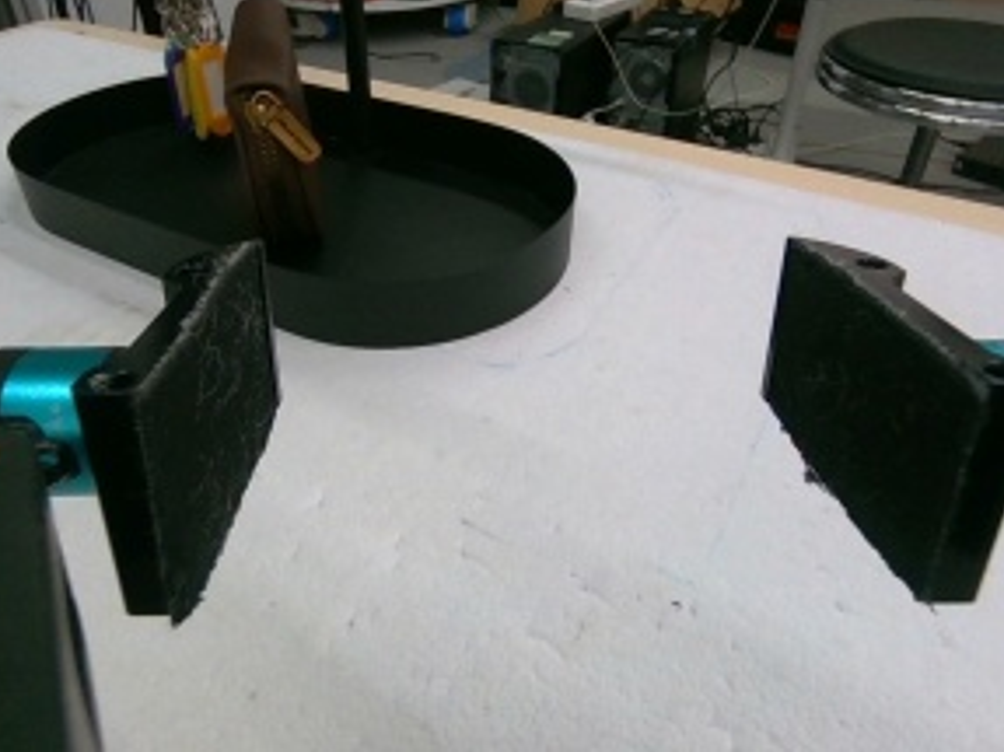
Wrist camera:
Which half of the photo, right or left, would you crop off to keep the brown zip pouch? right
Would it be wrong to say the brown zip pouch is in the left half of the picture? no
